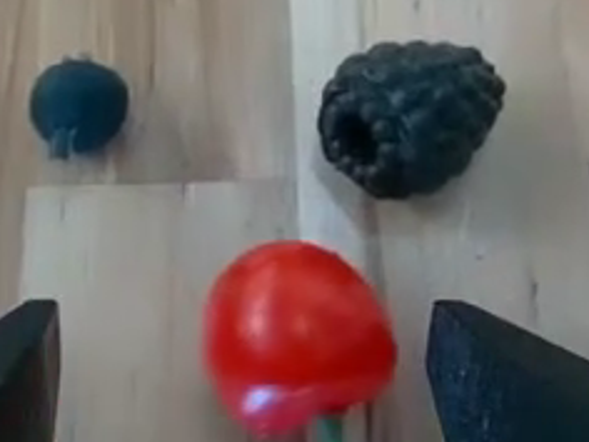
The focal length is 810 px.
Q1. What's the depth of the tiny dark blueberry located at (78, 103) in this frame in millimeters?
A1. 121 millimetres

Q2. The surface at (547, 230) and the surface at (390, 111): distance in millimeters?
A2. 35 millimetres

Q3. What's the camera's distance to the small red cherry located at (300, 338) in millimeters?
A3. 108 millimetres

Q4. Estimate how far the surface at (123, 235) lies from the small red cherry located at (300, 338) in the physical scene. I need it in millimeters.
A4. 36 millimetres

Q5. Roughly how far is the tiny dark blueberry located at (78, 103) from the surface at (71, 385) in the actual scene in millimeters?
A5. 43 millimetres

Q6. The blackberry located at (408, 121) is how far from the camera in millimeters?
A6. 111 millimetres

